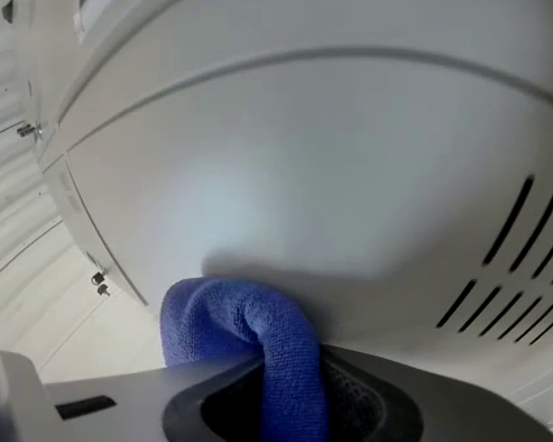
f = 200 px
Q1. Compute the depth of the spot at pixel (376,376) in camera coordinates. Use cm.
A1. 5.7 cm

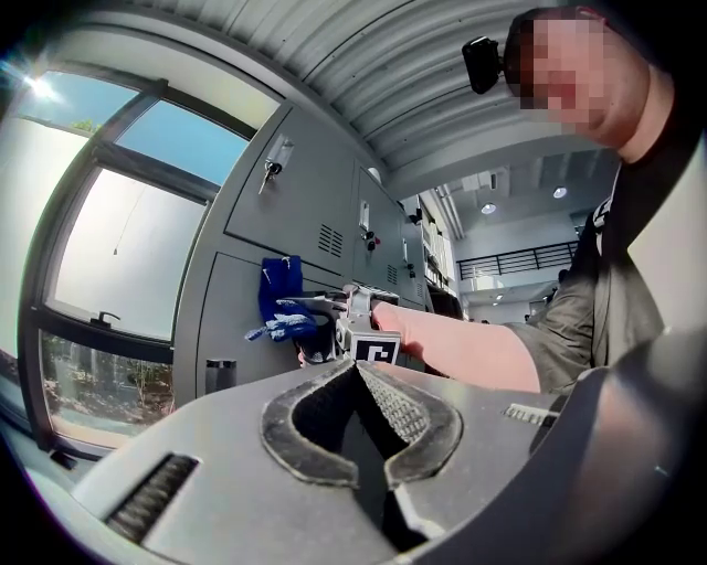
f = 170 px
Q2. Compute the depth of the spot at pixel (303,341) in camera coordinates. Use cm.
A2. 22.5 cm

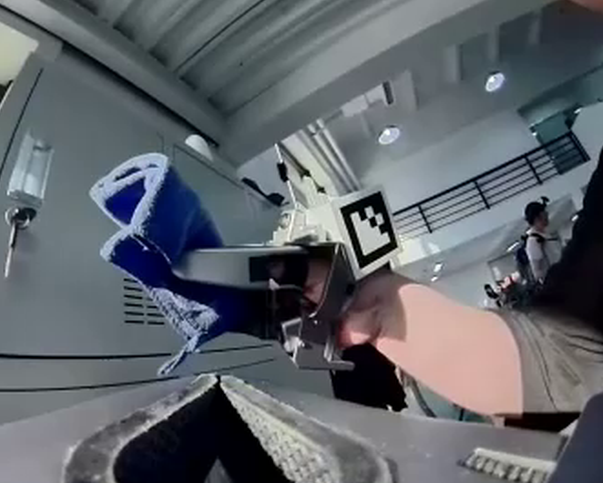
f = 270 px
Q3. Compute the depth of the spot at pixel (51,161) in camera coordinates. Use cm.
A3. 24.3 cm

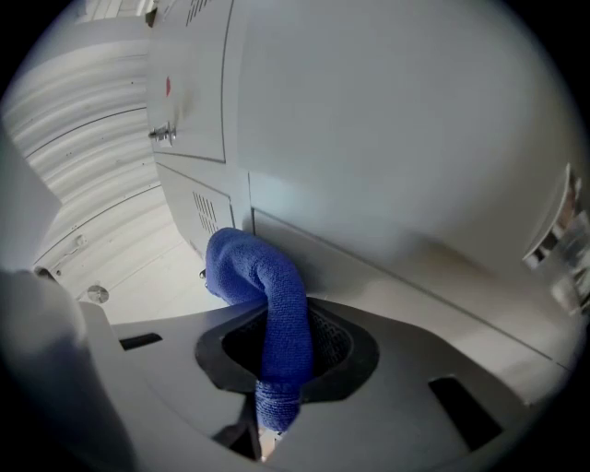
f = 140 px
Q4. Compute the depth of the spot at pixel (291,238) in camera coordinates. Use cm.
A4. 9.4 cm

